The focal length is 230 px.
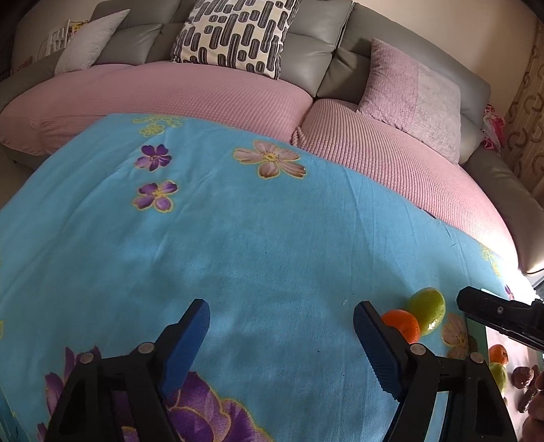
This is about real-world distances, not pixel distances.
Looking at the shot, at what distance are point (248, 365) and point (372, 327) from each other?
7.9cm

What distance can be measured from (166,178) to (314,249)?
0.156 m

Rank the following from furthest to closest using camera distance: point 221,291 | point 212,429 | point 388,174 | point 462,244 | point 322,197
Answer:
point 388,174 > point 462,244 > point 322,197 > point 221,291 > point 212,429

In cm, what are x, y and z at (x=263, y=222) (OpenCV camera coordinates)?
(-0.7, 0.1, 19.8)

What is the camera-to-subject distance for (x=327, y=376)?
120 millimetres

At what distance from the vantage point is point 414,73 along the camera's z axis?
53.1 cm

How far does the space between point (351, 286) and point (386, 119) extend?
1.983 ft

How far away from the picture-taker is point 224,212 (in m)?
0.194

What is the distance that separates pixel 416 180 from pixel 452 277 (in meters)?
0.223

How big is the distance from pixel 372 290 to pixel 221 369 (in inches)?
5.47

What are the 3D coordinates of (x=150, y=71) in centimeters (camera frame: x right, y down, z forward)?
(-35.7, -44.7, 48.8)

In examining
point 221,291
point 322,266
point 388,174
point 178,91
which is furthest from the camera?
point 178,91

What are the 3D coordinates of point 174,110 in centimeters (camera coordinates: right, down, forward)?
(-17.7, -20.4, 35.0)

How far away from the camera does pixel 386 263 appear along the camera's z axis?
204 mm

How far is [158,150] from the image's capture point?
9.06 inches

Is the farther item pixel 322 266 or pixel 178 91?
pixel 178 91

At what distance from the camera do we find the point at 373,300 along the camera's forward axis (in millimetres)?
171

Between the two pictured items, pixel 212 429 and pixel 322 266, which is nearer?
pixel 212 429

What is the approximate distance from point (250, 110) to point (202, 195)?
27.6 cm

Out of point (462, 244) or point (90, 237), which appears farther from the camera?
point (462, 244)

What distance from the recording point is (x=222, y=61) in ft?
1.904

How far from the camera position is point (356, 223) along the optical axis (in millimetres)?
229

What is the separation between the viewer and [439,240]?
25.7 centimetres
